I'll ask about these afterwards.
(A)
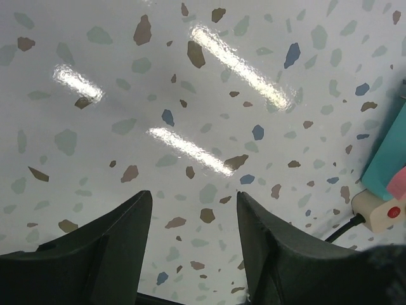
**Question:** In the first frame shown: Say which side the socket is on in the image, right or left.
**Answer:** right

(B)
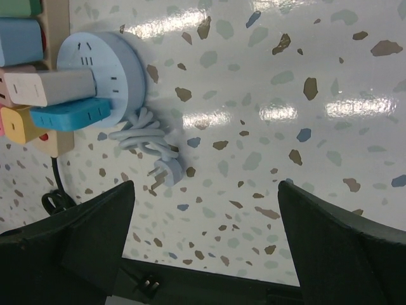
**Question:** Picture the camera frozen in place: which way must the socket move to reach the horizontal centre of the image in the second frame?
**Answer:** right

